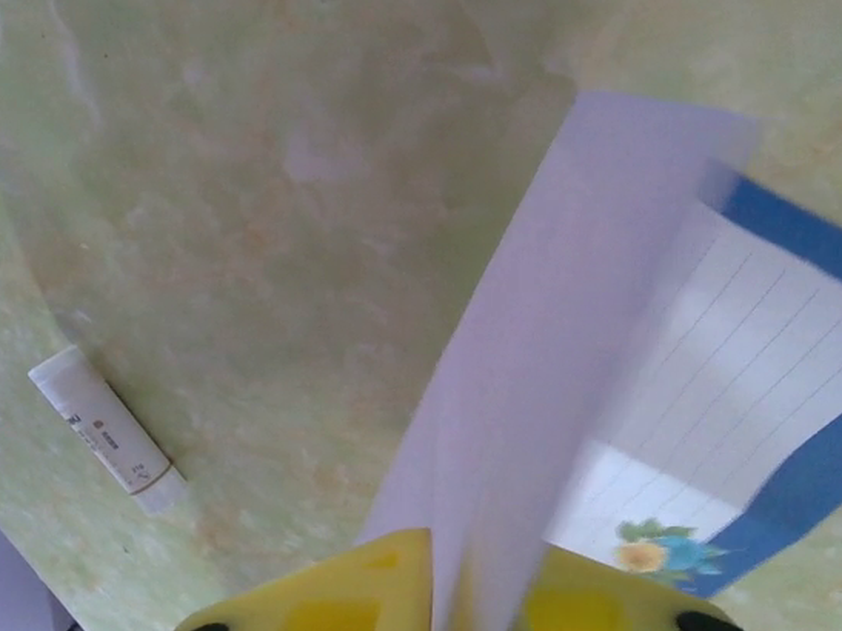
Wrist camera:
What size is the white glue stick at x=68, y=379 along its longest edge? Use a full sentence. Based on the photo, the length of the white glue stick at x=68, y=379 is estimated at 9.6 cm.
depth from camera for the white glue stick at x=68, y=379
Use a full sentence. From the lens, the white glue stick at x=68, y=379 is about 29.9 cm away.
